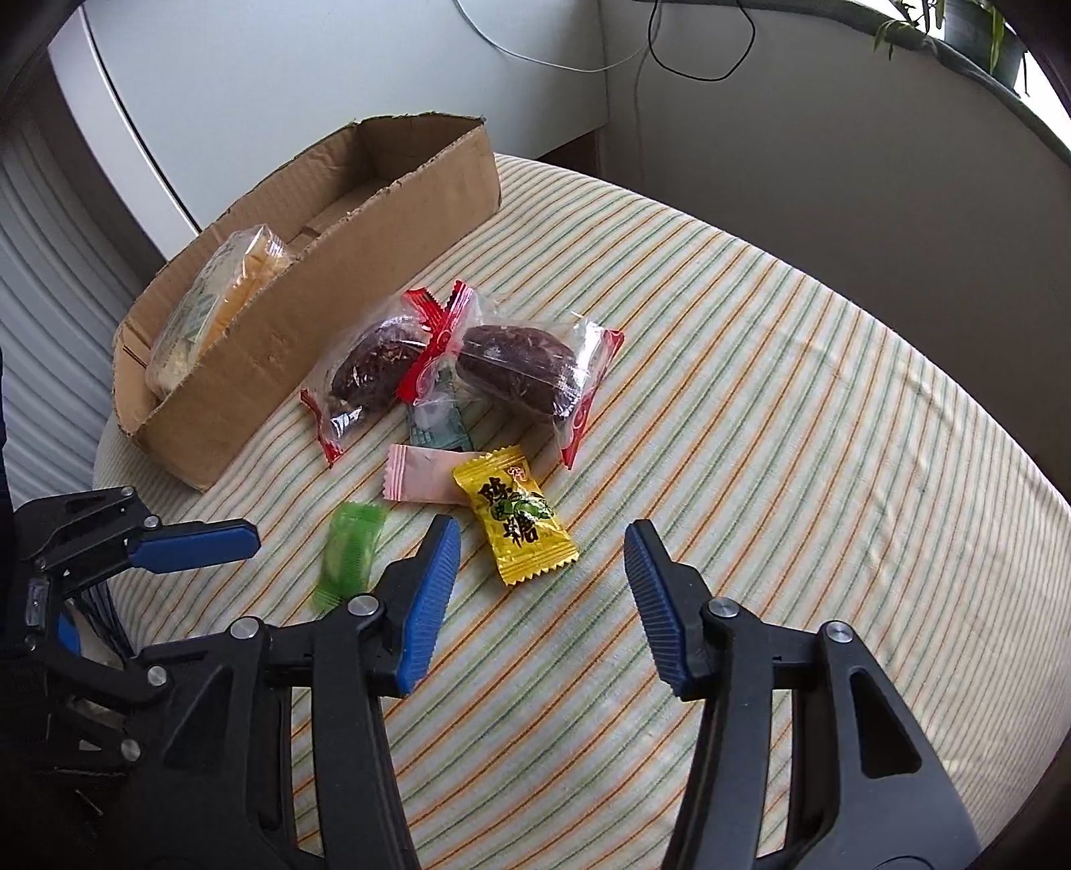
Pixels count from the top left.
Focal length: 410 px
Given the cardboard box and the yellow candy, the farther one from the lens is the cardboard box.
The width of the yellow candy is 2.3 centimetres.
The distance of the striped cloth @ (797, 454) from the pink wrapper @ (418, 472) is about 14.9 centimetres.
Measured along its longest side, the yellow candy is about 4.6 centimetres.
